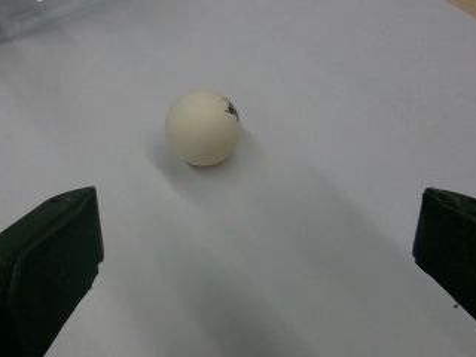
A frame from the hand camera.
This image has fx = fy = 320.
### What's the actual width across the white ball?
About 38 millimeters.

